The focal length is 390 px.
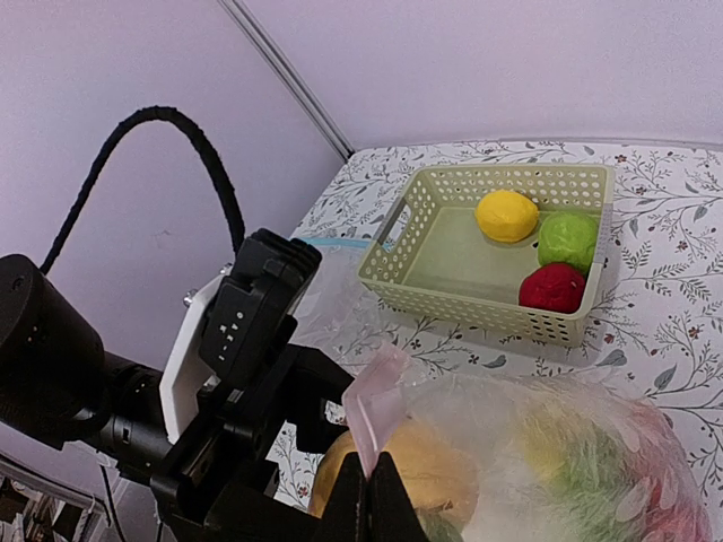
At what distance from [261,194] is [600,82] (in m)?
0.691

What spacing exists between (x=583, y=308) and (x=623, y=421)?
12.0cm

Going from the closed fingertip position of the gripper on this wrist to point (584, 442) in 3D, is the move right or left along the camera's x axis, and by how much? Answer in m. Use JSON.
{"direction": "right", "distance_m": 0.198}

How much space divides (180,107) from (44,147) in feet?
0.906

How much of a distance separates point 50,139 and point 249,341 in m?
0.668

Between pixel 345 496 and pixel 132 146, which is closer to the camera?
pixel 345 496

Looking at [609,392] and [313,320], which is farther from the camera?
[313,320]

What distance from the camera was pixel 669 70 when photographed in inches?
14.18

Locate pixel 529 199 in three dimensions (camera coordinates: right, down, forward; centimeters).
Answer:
(21.0, -8.9, 45.4)

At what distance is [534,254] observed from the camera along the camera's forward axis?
457mm

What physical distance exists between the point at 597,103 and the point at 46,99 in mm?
904

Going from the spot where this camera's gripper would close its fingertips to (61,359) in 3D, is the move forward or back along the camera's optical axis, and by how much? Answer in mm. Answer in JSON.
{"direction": "forward", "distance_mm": 29}

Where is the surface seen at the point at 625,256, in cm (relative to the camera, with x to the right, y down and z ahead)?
(30.9, -1.4, 38.4)

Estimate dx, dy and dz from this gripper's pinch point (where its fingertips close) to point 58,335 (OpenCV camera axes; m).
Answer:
(-0.125, -0.025, 0.027)

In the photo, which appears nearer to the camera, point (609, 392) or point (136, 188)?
point (609, 392)

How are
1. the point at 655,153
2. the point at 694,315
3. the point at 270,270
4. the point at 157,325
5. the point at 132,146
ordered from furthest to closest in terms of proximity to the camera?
the point at 157,325, the point at 132,146, the point at 655,153, the point at 694,315, the point at 270,270

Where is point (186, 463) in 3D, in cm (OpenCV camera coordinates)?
(-6.7, 7.3, 12.2)

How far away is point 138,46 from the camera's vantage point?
1.836 feet

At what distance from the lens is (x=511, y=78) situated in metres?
0.536

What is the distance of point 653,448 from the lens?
0.831 feet

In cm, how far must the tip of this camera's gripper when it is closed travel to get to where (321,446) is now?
12.8

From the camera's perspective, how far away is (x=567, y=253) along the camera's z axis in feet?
1.201

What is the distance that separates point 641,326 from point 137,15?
934 millimetres

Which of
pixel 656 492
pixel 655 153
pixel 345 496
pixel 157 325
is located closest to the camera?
pixel 345 496

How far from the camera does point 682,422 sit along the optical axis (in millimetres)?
250

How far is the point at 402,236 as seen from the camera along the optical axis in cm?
54.4

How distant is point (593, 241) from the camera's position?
358mm
